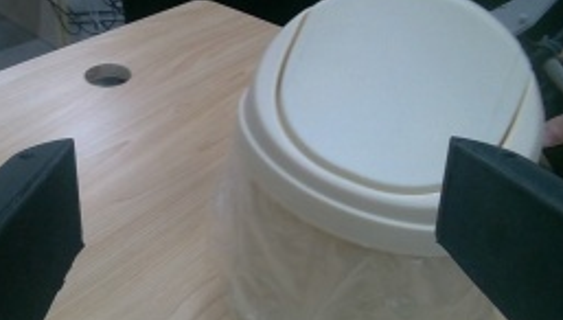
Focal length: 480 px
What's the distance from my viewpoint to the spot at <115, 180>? around 37.7 cm
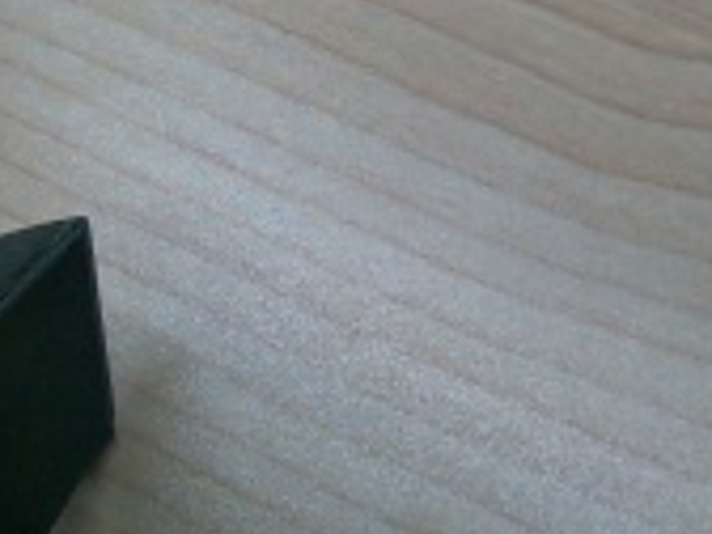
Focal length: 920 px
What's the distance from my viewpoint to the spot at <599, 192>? around 10.9 cm
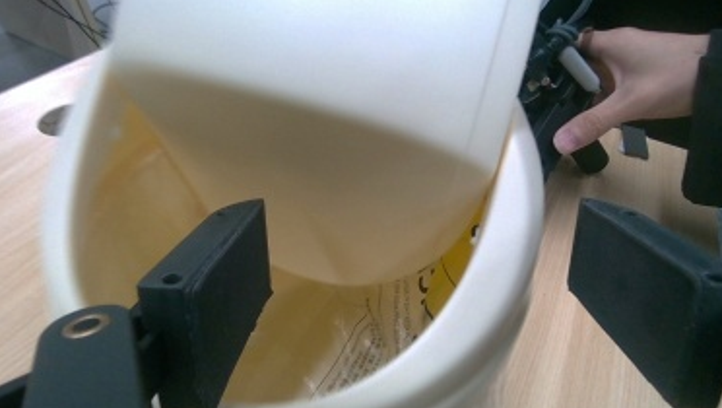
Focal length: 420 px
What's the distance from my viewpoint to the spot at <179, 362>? around 6.8 cm
